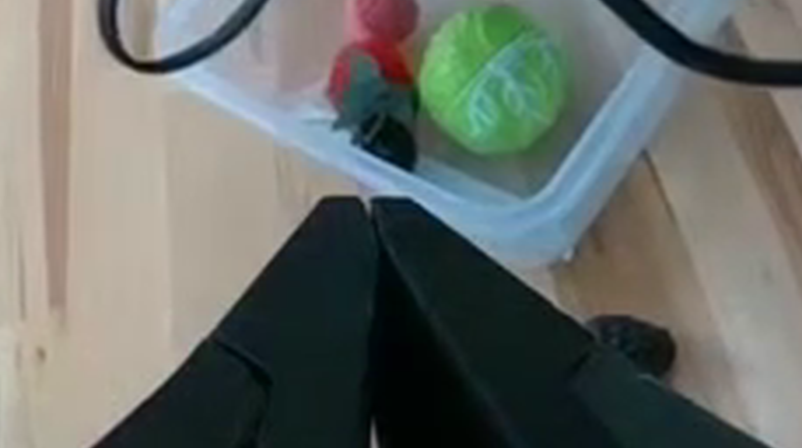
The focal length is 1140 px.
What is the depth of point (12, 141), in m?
0.48
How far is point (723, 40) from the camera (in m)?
0.40
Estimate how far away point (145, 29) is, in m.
0.50
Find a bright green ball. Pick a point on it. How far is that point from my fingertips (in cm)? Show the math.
Where the fingertips would meet: at (387, 258), depth ≈ 11.0 cm
Bright green ball: at (495, 68), depth ≈ 38.9 cm
Ahead = object depth - fingertip depth = 38.9 - 11.0 = 27.9 cm
Right of the fingertips ≈ 6.3 cm
Down from the fingertips ≈ -1.6 cm
Distance = √(ahead² + right² + down²) = √(27.9² + 6.3² + (-1.6)²) = 28.6 cm
